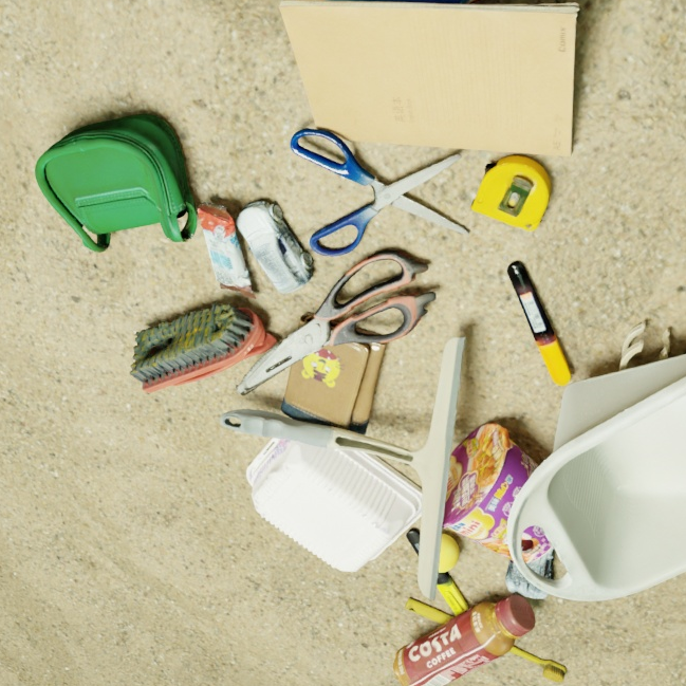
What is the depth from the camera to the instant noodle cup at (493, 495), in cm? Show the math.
Edge pixels: (497, 423), (497, 553)
Actual span across the line of sight ≈ 12.2 cm
Span in the image = 553 − 423 = 130 px
Focal length ≈ 970 px
Depth = focal length × actual span ÷ span in the image = 970 × 12.2 ÷ 130 = 91.0 cm
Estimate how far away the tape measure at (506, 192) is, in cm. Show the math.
Edge pixels: (483, 177), (548, 203)
Actual span across the line of sight ≈ 5.7 cm
Span in the image = √((548 − 483)² + (203 − 177)²) = 70 px
Depth = focal length × actual span ÷ span in the image = 970 × 5.7 ÷ 70 = 79.0 cm
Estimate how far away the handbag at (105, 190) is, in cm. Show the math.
Edge pixels: (40, 189), (185, 158)
Actual span across the line of sight ≈ 13.4 cm
Span in the image = √((185 − 40)² + (189 − 158)²) = 148 px
Depth = focal length × actual span ÷ span in the image = 970 × 13.4 ÷ 148 = 87.8 cm
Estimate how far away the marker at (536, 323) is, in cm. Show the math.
Edge pixels: (512, 262), (566, 384)
Actual span across the line of sight ≈ 11.7 cm
Span in the image = √((566 − 512)² + (384 − 262)²) = 133 px
Depth = focal length × actual span ÷ span in the image = 970 × 11.7 ÷ 133 = 85.3 cm
